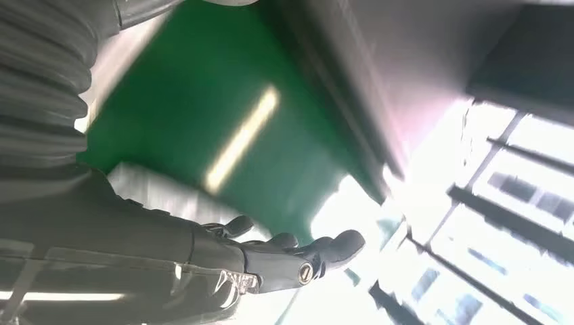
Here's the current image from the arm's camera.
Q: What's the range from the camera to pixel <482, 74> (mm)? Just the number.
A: 386
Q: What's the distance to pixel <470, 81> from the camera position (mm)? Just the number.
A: 399
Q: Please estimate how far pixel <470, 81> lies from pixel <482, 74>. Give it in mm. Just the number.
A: 17
